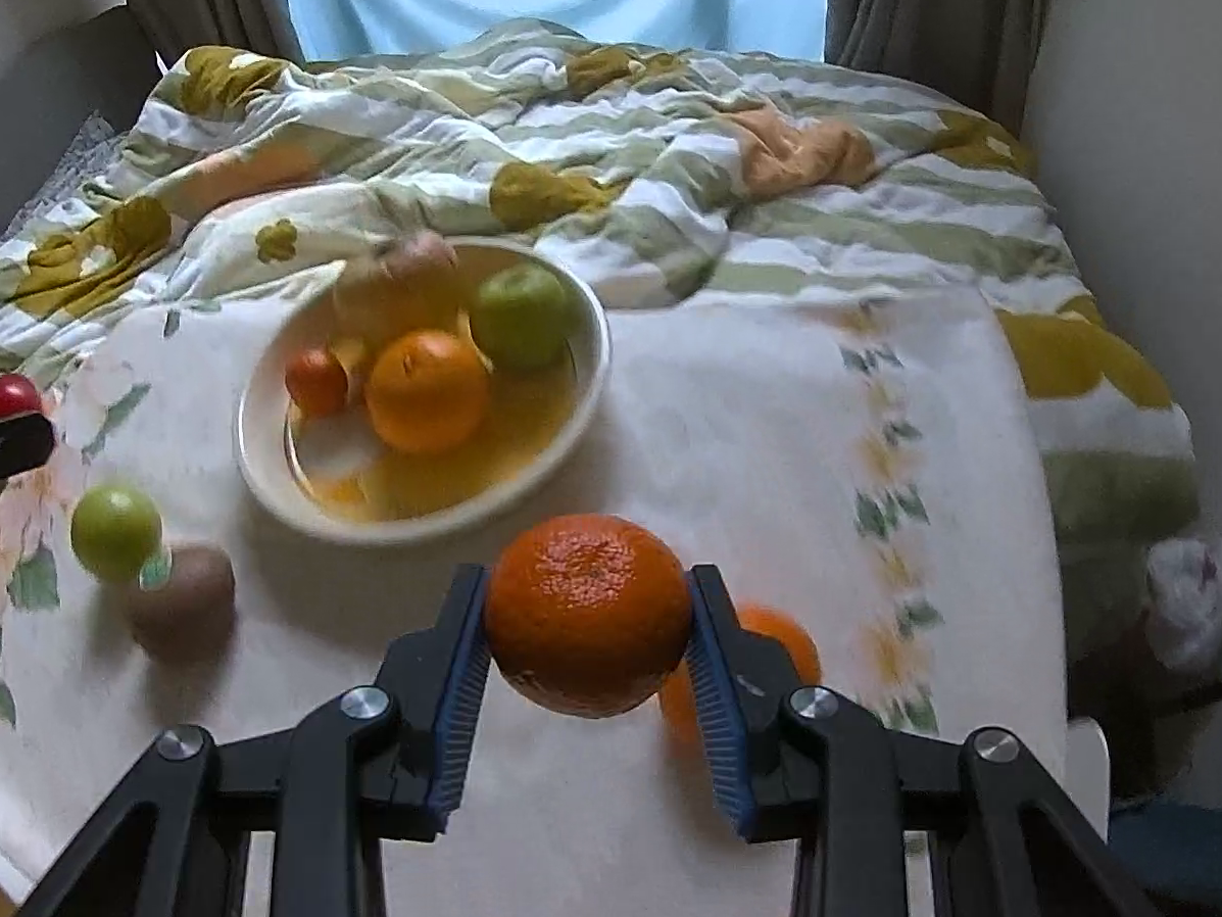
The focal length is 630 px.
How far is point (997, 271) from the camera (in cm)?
61.6
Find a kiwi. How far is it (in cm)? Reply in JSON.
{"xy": [182, 604], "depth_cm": 22.7}
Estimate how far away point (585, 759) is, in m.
0.21
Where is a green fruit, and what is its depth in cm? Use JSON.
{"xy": [115, 532], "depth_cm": 24.7}
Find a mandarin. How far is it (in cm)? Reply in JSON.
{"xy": [588, 619], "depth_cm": 9.4}
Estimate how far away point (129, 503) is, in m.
0.26
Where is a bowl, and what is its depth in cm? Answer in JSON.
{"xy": [256, 464], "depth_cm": 27.7}
